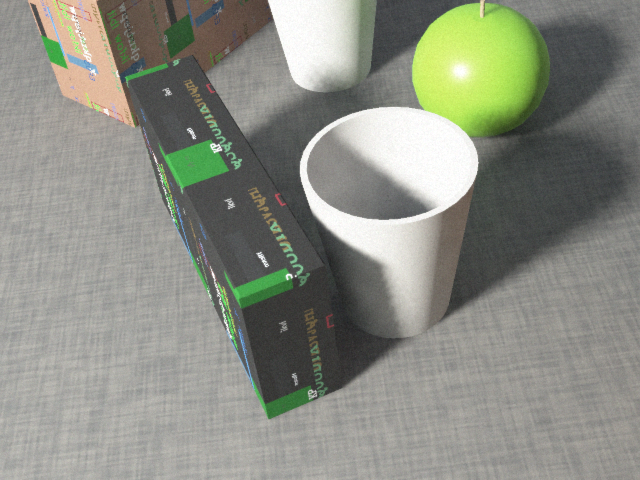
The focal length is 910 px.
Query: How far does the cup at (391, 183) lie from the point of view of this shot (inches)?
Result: 17.8 inches.
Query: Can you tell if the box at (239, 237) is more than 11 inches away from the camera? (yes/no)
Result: Yes.
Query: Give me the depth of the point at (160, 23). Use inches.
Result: I'd estimate 22.3 inches.
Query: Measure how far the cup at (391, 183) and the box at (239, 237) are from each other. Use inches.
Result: Around 4.0 inches, point to point.
